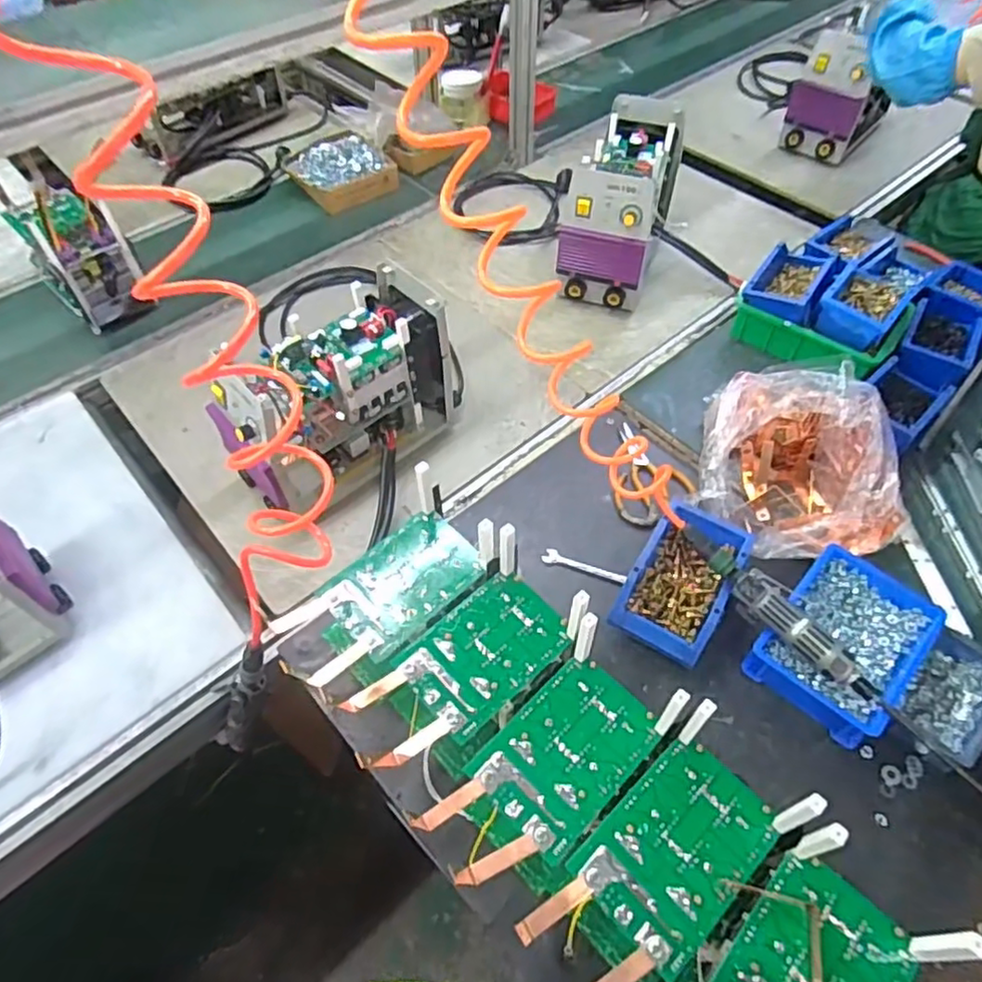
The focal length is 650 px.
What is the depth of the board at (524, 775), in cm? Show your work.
Edge pixels: (632, 695), (457, 884)
True size ≈ 23.8 cm
Apparent size = √((632 - 457)² + (884 - 695)²) = 258 px
Distance = focal length · true size / apparent size = 650 · 23.8 / 258 = 60.0 cm
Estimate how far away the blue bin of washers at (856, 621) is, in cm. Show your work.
Edge pixels: (897, 581), (801, 709)
True size ≈ 18.9 cm
Apparent size = √((897 - 801)² + (709 - 581)²) = 160 px
Distance = focal length · true size / apparent size = 650 · 18.9 / 160 = 76.8 cm
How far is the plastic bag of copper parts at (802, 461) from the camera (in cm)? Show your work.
Edge pixels: (699, 461), (899, 461)
True size ≈ 26.5 cm
Apparent size = 899 - 699 = 200 px
Distance = focal length · true size / apparent size = 650 · 26.5 / 200 = 86.1 cm
